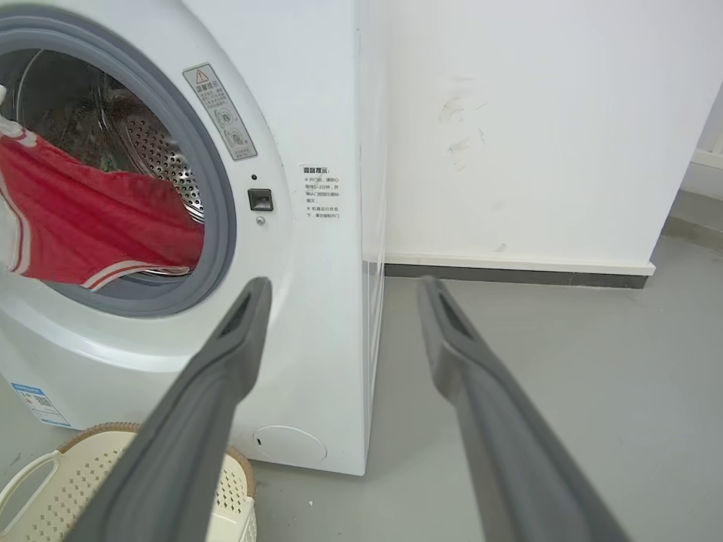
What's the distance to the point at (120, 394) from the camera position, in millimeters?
541 mm
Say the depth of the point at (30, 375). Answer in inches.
21.8 in
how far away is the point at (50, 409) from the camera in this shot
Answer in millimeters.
610 mm
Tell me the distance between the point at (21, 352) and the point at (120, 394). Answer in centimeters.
16.3 cm
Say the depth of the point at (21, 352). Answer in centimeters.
52.0 cm
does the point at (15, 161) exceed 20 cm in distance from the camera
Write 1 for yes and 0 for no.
1
